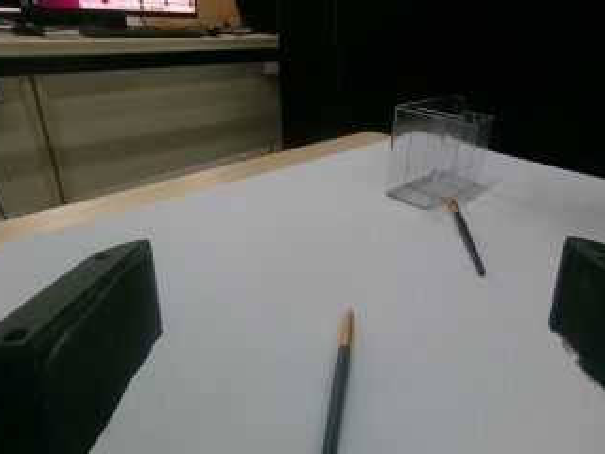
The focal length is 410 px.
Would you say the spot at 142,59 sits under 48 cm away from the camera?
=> No.
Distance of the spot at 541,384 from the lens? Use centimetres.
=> 23.5 cm.
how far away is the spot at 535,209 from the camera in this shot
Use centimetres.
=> 45.1 cm.
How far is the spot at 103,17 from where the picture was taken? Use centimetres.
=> 164.9 cm.
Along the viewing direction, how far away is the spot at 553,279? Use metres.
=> 0.331 m.
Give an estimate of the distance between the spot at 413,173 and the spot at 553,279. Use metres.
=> 0.172 m.
